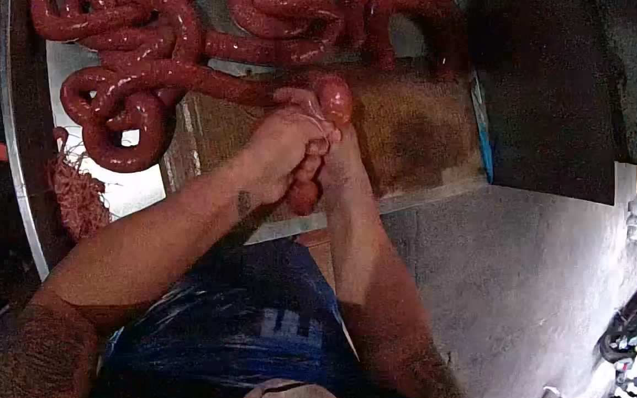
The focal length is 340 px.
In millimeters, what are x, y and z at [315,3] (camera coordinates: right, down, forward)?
(4, -321, 491)

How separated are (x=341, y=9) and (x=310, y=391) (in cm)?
54.0

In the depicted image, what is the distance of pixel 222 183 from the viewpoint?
310mm

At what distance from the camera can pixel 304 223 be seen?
1.787 ft

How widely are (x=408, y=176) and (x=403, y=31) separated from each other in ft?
0.86

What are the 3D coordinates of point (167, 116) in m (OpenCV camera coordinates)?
(-0.218, -0.124, 0.455)

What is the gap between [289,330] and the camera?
0.31 metres

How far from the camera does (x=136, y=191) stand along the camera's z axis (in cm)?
46.8

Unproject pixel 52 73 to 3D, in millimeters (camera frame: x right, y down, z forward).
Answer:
(-419, -214, 395)

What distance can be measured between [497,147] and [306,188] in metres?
0.47

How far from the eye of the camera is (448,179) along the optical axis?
0.61 metres

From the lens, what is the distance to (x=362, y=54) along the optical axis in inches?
20.59

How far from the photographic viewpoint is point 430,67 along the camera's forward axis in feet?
1.86

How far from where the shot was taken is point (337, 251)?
0.42 m

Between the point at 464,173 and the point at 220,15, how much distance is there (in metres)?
0.52

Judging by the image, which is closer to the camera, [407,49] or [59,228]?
[59,228]

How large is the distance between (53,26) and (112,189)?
12.17 inches

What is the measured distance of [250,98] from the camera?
480mm

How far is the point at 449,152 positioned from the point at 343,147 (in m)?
0.30
